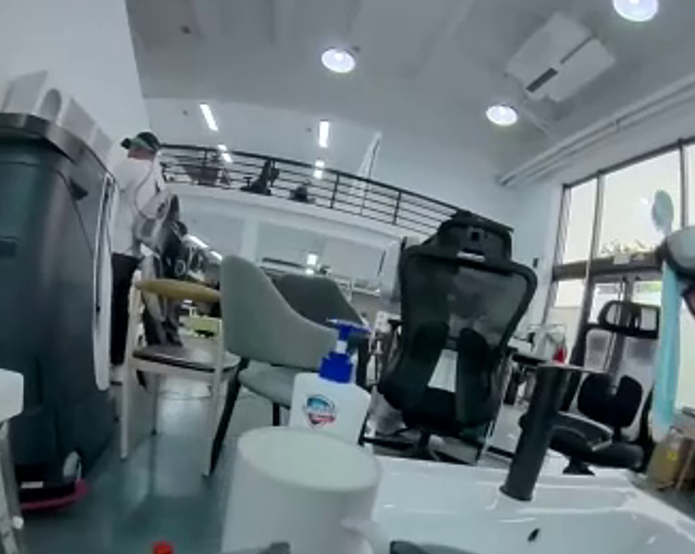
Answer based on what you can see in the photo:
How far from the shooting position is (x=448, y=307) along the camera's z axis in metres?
1.242

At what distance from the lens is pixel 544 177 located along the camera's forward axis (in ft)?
19.126

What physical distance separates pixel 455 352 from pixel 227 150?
6.529 m

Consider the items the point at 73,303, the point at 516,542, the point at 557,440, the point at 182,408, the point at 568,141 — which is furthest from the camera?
the point at 568,141

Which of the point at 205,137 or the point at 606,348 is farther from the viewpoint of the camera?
the point at 205,137

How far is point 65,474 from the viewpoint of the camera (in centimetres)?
60.4

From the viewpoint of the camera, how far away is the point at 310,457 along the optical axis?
14.1cm

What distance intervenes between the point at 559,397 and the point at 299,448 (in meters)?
0.358

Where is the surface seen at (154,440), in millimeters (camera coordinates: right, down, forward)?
(-870, 670, 1159)

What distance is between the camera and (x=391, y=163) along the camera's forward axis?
630.2cm

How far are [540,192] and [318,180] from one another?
413.4 centimetres

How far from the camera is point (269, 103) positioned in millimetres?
6158

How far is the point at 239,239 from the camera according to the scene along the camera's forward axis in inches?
244.81

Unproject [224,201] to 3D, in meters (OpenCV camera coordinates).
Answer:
(-2.180, -1.444, 5.854)

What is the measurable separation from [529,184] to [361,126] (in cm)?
336.2

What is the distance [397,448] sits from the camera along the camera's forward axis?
1.459 metres

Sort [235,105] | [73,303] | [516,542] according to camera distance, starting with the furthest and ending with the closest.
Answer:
[235,105]
[73,303]
[516,542]

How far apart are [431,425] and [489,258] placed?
680 millimetres

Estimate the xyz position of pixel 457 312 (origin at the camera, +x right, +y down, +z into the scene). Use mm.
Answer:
(428, 124, 1232)

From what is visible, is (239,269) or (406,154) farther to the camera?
(406,154)

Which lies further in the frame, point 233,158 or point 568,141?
point 233,158

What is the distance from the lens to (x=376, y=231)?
5.947 metres

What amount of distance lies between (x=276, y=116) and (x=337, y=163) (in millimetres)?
1498
